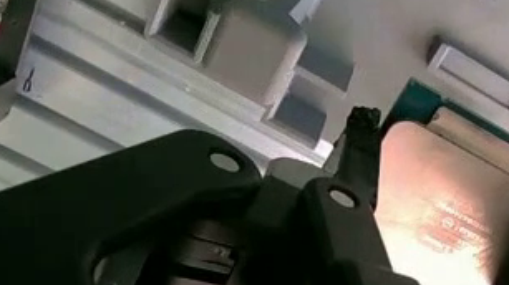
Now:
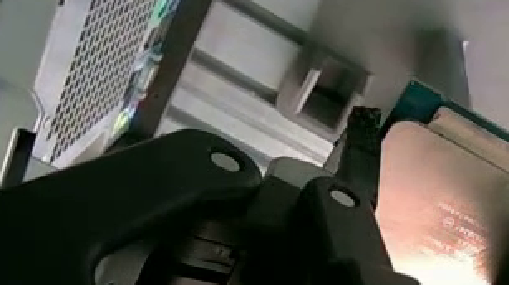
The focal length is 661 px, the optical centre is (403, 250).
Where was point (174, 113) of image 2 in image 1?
[38, 43]
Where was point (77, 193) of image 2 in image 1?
on the gripper
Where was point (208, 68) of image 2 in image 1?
out of view
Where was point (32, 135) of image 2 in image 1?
out of view
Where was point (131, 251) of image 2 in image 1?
on the gripper
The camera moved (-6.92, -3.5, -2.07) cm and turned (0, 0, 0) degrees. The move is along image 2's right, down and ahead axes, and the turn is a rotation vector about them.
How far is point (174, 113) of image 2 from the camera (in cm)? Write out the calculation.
In image 1: (38, 43)
Lens distortion: small
Corrected for the turn = (38, 43) rotated by (0, 0, 0) degrees = (38, 43)
Shift in x = 38 - 174 = -136 px
Pixels from centre = 38 - 403 = -365 px
Depth = (focal length · move right - pixels from centre · move ahead) / shift = (661 · (-6.92) - (-365) · (-2.07)) / (-136) = (-4574.12 - 755.55) / (-136) = -5329.67 / (-136) = 39.2 cm
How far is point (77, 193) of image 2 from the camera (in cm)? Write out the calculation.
In image 1: it moves with the camera, so can't triangulate
Depth by eye ≈ 8.5 cm
